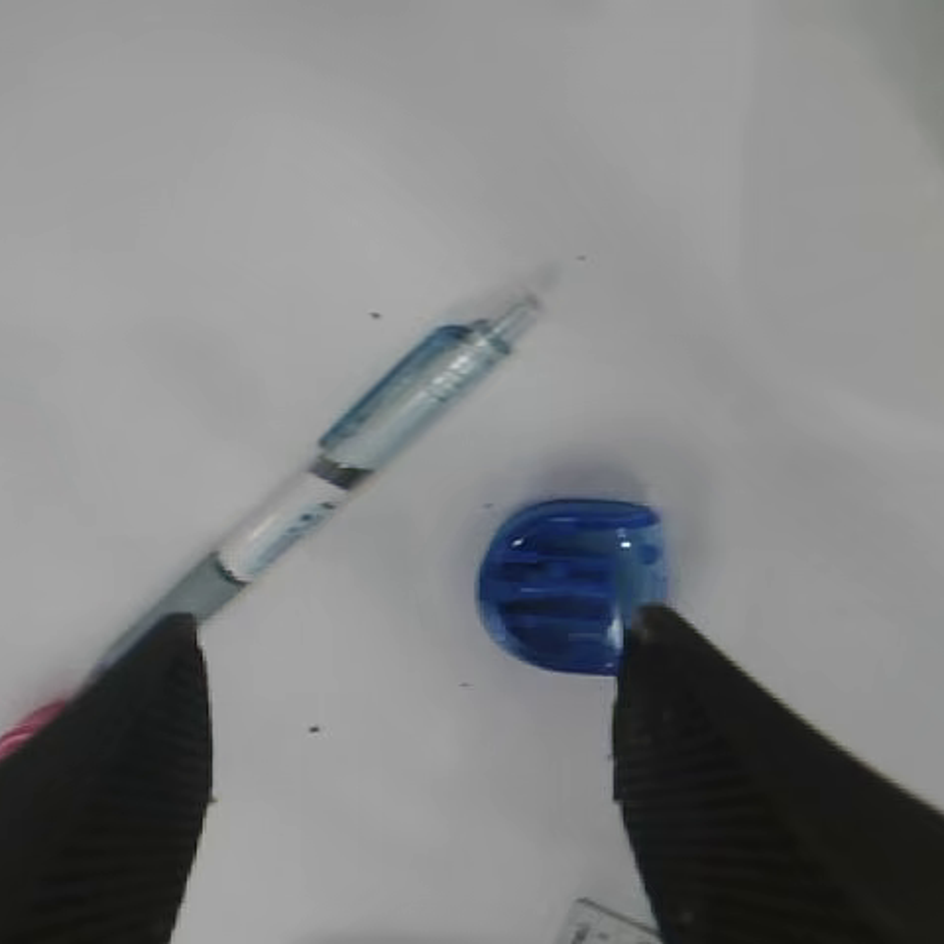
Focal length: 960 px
1. Along the approach axis only, how far from the fingertips to the blue pencil sharpener at (571, 569)?
8.1 cm
2. Which way, and how far, should the hand shift sideways to be centered on the grey pen at (457, 354)?
Right 1.4 cm
3. How much more must the gripper move forward for its fingers to be level with the grey pen at (457, 354)?
10.9 cm
4. The blue pencil sharpener at (571, 569) is to the right of the end effector, true? Yes or no?
Yes
